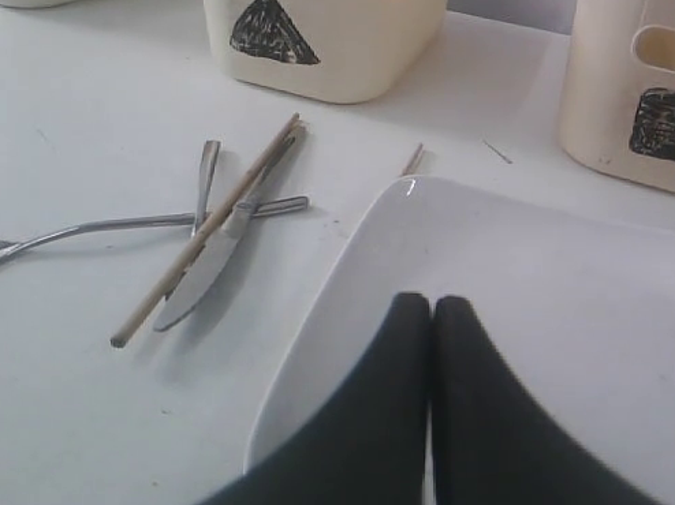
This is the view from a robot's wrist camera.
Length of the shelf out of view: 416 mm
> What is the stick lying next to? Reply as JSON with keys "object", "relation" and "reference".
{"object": "stick", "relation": "next to", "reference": "knife"}
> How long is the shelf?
416 mm
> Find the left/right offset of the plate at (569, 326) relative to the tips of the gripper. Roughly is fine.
Right: 8 cm.
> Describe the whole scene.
A white surface holds a small pile of metal cutlery and a thin brown stick, with a large white tray or plate to the right. Cream containers with dark scribbled markings stand at the back. Dark gripper fingers reach in from the bottom of the view.
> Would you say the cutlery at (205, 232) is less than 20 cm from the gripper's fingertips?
No.
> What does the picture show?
A dark gripper is over a white tray or plate, near some cutlery, a stick and cream containers on a white surface.
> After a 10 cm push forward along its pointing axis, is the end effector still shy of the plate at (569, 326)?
Yes.
